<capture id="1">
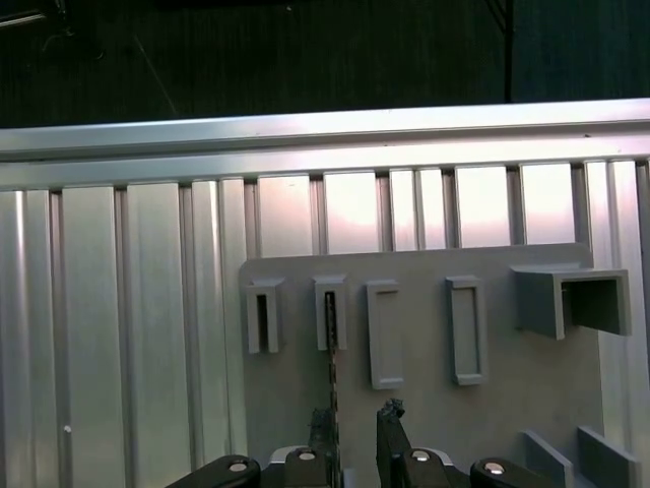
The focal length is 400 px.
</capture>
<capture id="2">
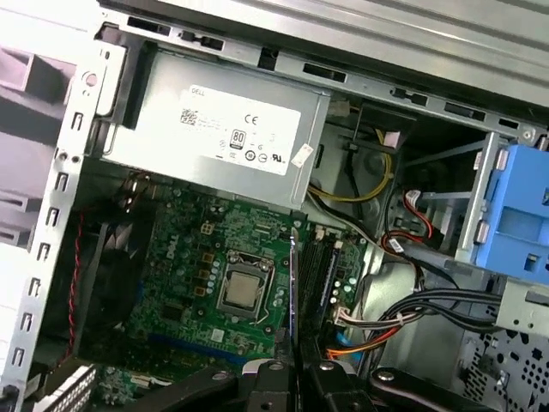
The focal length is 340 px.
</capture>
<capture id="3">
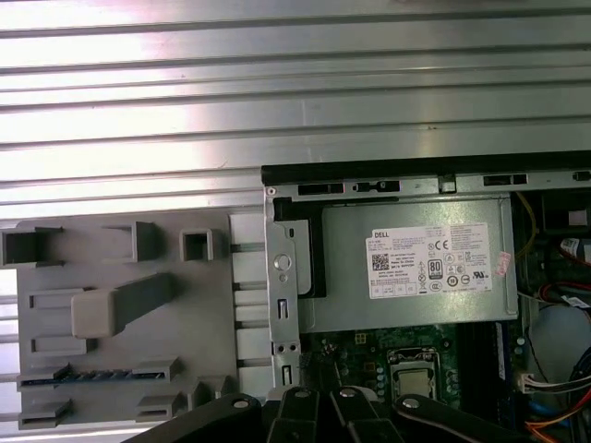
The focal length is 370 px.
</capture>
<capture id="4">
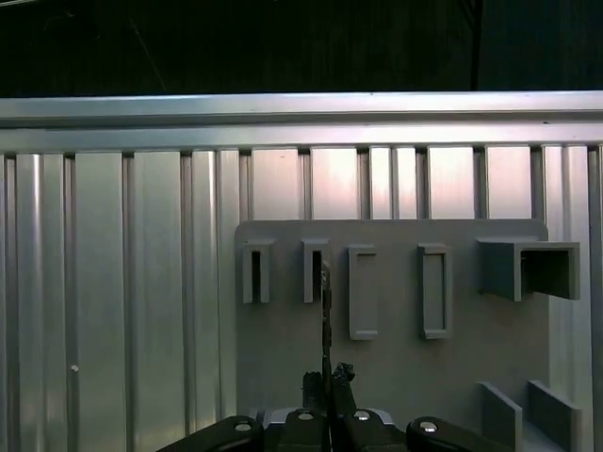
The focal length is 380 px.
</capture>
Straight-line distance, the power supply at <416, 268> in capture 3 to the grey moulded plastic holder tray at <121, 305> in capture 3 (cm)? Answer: 19.6 centimeters.
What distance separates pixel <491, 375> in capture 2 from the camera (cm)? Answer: 34.0 centimeters.
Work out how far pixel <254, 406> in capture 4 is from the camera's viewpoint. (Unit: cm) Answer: 24.3 centimeters.
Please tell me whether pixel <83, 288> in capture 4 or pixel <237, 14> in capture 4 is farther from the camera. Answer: Pixel <237, 14> in capture 4.
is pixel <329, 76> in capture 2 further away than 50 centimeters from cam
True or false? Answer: False.
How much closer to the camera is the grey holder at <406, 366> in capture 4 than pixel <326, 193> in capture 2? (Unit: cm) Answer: 9.8 centimeters.
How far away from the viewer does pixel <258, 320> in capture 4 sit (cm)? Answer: 24.3 centimeters.
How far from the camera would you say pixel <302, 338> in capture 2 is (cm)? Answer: 14.0 centimeters.
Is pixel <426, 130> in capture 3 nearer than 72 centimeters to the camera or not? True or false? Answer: True.
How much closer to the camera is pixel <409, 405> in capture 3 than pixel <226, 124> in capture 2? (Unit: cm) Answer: 11.1 centimeters.
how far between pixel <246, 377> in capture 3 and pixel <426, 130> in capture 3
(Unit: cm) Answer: 32.0 centimeters.
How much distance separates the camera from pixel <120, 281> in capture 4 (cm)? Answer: 24.7 centimeters.
